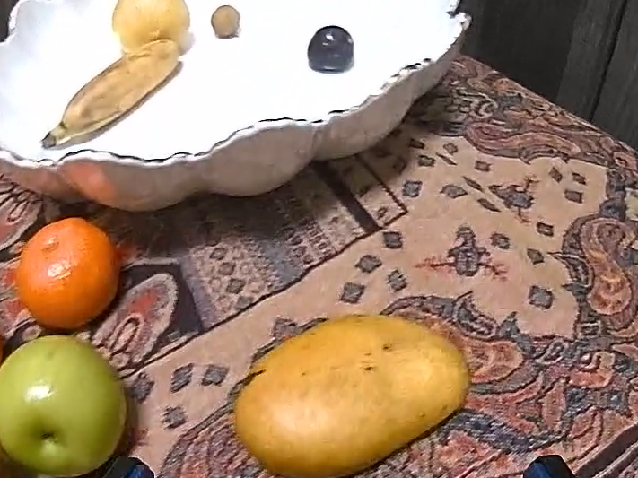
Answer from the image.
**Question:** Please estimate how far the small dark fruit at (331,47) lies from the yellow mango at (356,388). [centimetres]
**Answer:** 22.4

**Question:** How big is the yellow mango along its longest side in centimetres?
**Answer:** 7.1

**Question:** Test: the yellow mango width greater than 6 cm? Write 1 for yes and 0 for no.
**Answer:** 0

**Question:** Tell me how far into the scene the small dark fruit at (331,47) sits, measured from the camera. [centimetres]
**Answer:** 29.9

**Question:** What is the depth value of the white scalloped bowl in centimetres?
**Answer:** 30.1

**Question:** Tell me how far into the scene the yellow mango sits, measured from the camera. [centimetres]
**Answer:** 16.3

